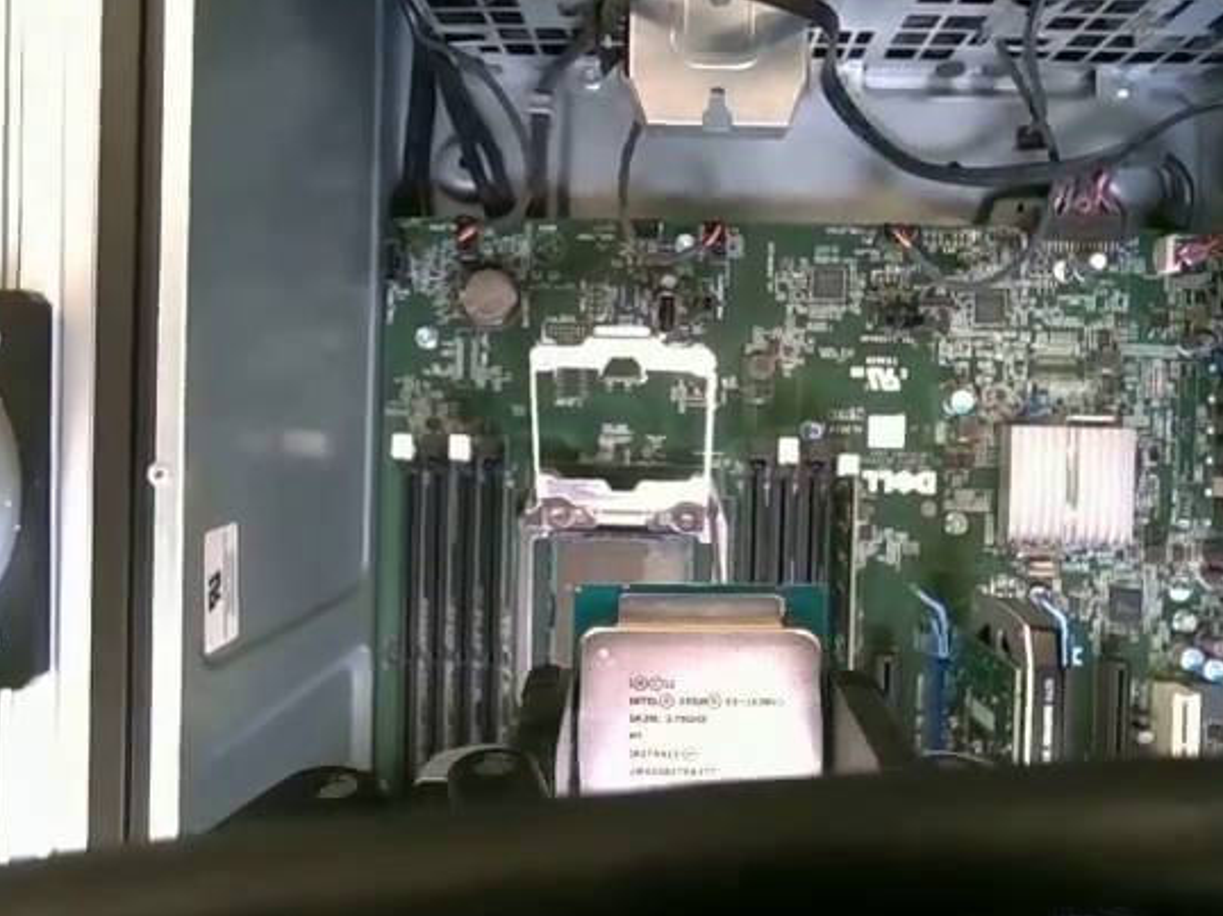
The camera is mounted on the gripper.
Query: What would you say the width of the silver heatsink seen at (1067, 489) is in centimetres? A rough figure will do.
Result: About 5 centimetres.
